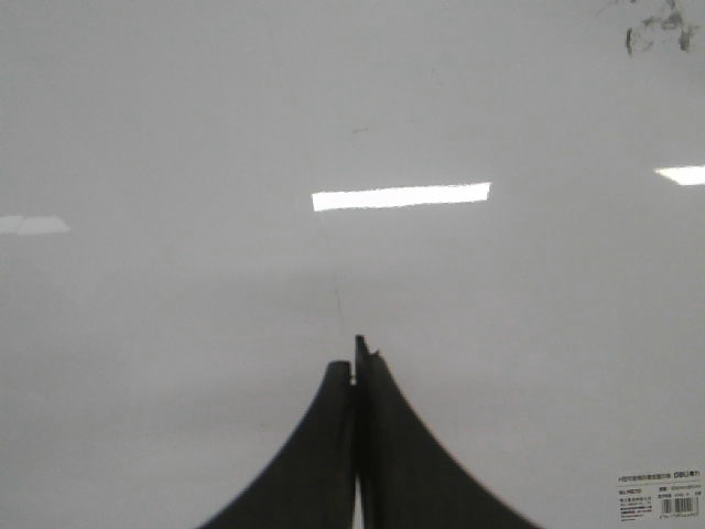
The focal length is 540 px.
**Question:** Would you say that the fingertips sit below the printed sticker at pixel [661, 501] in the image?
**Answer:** No.

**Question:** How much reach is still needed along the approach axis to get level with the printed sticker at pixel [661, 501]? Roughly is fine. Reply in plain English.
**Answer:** Estimated 148 mm.

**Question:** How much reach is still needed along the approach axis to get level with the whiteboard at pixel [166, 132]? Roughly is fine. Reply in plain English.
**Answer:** Estimated 225 mm.

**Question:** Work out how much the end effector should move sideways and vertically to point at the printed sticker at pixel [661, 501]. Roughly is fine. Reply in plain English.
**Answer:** You'd go 176 mm to the right and 175 mm down.

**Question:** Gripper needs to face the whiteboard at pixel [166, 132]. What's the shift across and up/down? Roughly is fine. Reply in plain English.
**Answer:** 112 mm to the left and 24 mm up should do it.

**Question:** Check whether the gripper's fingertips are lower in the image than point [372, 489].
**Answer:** No.

